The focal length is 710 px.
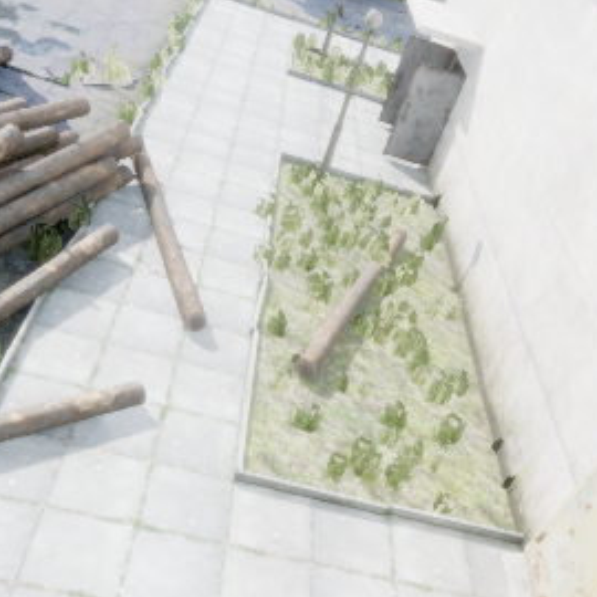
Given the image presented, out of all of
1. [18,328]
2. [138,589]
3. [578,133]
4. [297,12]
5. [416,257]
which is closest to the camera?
[138,589]

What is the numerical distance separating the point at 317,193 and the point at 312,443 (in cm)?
738

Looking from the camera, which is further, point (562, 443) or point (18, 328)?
point (18, 328)

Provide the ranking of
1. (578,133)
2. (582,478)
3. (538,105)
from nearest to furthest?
(582,478) → (578,133) → (538,105)

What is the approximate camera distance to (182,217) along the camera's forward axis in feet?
43.1

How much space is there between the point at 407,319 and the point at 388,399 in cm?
213

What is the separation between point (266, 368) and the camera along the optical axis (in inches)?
405

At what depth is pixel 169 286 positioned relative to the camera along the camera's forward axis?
1130cm

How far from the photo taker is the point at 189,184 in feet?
47.2

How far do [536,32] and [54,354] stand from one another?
10.4m

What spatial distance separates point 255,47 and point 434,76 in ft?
24.1

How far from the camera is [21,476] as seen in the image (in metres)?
7.42

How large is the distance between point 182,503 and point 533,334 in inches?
221

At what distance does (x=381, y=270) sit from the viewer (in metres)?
13.2

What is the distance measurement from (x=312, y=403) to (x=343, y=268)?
15.5 ft

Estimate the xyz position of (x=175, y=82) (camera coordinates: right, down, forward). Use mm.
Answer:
(-3060, -5052, 18694)

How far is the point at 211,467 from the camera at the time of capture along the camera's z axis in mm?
8343

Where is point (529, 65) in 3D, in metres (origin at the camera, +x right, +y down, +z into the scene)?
(4.09, -3.96, 13.87)

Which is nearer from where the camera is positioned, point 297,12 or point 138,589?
point 138,589

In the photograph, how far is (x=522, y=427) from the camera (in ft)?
31.9

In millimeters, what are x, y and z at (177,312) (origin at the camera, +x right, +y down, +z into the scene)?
(-1834, 297, 10791)

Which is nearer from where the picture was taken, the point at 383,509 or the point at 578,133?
the point at 383,509

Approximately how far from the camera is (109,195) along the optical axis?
43.0ft
